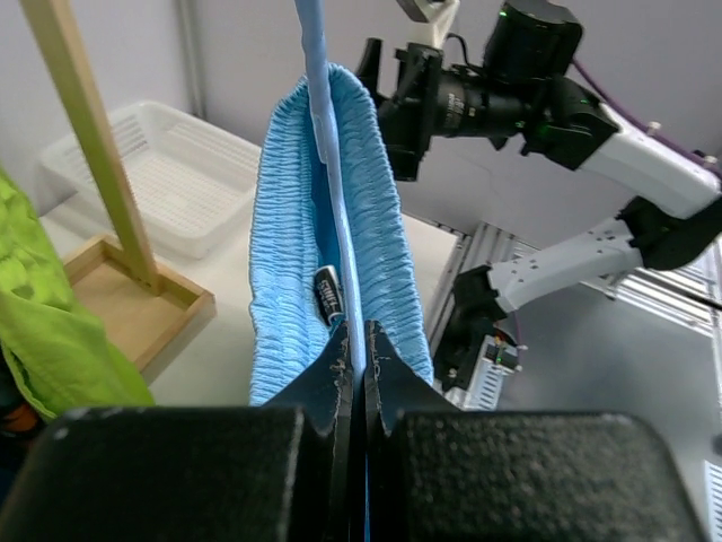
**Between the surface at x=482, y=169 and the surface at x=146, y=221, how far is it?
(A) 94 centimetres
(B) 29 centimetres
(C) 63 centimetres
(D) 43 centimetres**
C

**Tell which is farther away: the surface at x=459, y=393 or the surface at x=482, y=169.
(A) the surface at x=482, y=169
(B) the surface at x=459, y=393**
A

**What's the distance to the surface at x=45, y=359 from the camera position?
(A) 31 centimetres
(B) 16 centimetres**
A

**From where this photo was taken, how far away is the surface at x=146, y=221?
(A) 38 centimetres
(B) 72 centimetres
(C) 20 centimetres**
B

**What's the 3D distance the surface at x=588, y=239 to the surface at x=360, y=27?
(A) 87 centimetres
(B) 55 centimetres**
B

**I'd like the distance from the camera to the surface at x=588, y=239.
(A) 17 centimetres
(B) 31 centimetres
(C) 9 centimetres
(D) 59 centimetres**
D

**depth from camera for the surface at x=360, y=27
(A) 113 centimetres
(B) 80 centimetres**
B

